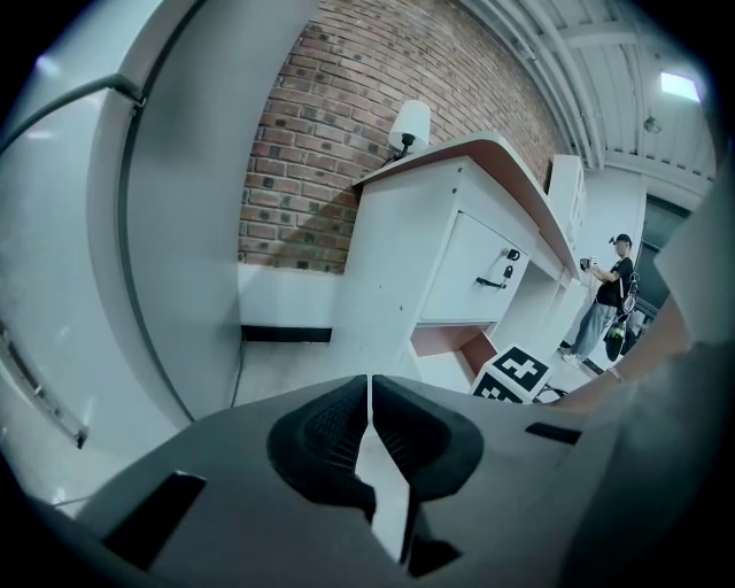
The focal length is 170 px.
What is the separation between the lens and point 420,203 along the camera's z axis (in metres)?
0.301

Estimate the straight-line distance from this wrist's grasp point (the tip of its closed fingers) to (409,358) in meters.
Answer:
0.232

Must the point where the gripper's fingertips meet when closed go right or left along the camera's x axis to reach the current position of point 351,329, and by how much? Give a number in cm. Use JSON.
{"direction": "left", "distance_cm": 6.7}

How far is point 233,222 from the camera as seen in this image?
0.464 meters

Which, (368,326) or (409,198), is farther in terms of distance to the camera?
(368,326)

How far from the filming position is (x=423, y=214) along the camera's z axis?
0.961 ft

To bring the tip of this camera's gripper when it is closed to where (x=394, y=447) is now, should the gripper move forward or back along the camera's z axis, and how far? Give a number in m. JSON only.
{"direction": "back", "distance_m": 0.034}

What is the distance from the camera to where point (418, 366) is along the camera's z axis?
297 mm

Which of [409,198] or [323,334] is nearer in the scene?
[409,198]

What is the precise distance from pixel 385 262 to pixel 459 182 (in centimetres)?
23.9

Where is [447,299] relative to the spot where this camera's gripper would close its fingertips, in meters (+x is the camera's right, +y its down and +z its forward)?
(0.133, -0.036, 0.189)

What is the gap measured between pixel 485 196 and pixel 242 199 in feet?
2.539

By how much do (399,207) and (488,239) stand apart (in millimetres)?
205

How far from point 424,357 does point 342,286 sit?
1.514 ft

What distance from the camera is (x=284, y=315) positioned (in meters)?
0.762

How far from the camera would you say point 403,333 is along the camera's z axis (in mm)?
319

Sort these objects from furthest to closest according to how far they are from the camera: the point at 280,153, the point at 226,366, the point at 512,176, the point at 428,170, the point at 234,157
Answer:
the point at 280,153, the point at 226,366, the point at 234,157, the point at 428,170, the point at 512,176

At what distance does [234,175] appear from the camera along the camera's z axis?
1.229 feet

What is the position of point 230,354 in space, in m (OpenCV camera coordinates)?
(-0.492, 0.230, 0.498)

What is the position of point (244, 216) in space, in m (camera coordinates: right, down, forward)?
(-0.495, -0.289, 0.570)

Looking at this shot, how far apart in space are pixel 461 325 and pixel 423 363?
136mm

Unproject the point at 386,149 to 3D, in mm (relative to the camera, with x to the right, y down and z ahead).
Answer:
(77, -629, 657)

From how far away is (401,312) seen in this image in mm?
330

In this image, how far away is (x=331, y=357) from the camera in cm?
81.8

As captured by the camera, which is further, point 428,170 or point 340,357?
point 340,357

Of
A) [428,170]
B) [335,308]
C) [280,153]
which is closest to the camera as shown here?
[428,170]

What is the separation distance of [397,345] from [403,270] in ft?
0.486
